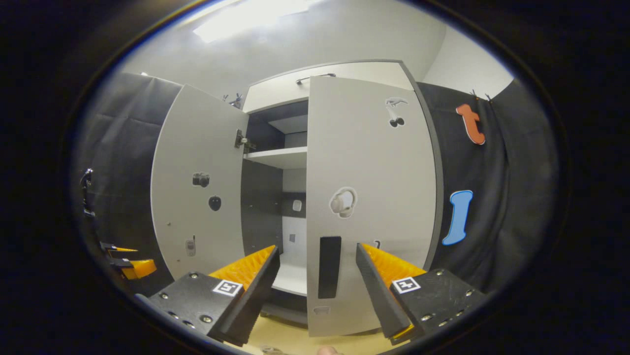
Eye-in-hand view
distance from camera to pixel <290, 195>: 0.665 m.
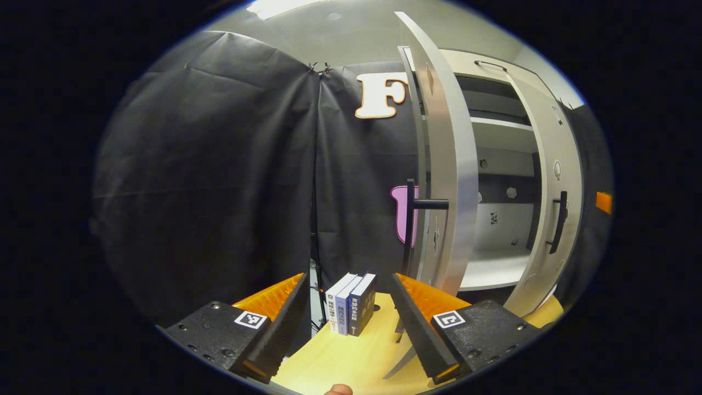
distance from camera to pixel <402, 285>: 0.117 m.
